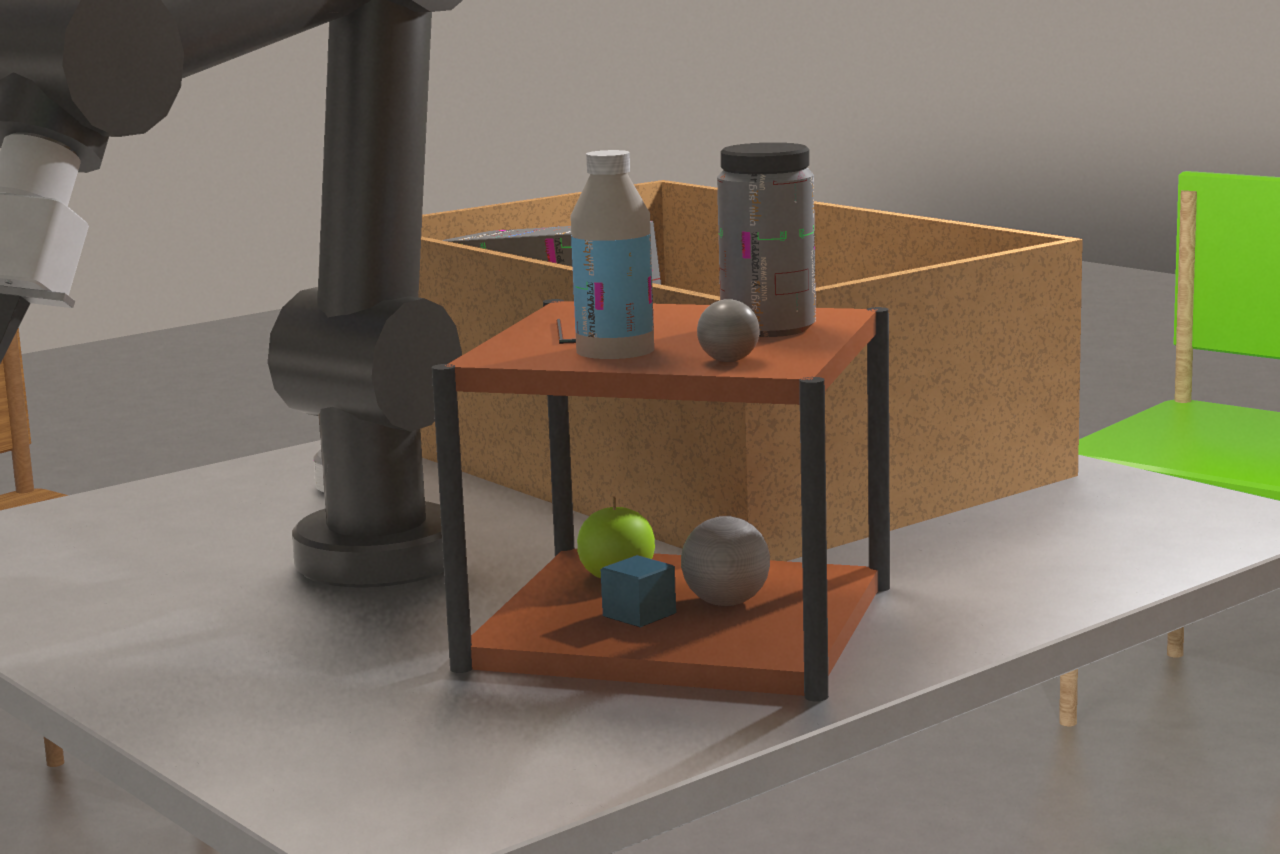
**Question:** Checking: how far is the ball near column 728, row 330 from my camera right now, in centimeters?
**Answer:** 143

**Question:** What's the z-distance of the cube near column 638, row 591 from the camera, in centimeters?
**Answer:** 154

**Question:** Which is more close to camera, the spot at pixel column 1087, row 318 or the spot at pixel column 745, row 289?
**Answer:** spot at pixel column 745, row 289

